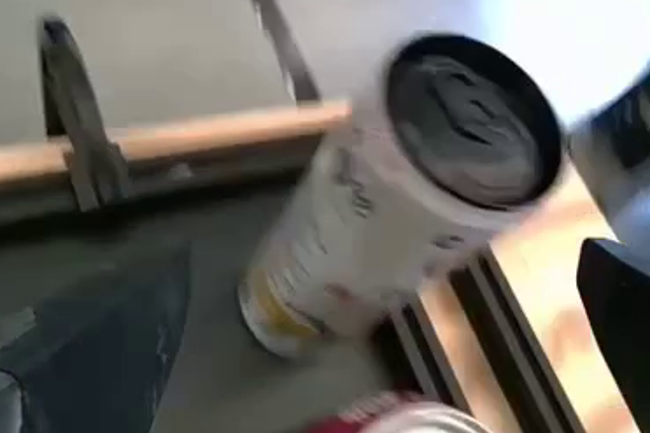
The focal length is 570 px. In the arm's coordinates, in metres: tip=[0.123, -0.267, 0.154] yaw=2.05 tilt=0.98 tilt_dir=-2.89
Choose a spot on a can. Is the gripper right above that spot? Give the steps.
Can: at (431, 172)
Where the gripper would land: (229, 416)
Gap right in the image ≈ 0.025 m
Gap up in the image ≈ 0.039 m
Image right, in the arm's axes = (cos(yaw), sin(yaw)) = (cos(2.05), sin(2.05)) = (-0.461, 0.887)
Image up, in the arm's axes = (-sin(yaw), cos(yaw)) = (-0.887, -0.461)
Move = gap right × image right + gap up × image up = 0.025 × (-0.461, 0.887) + 0.039 × (-0.887, -0.461) = (-0.046, 0.004) m
Target = tip + move = (0.123, -0.267) + (-0.046, 0.004) = (0.077, -0.263) m
Distance to move = √((-0.046)² + 0.004²) = 0.046 m
Lined up (within 0.02 m)? 0.046 ≥ 0.02, so no
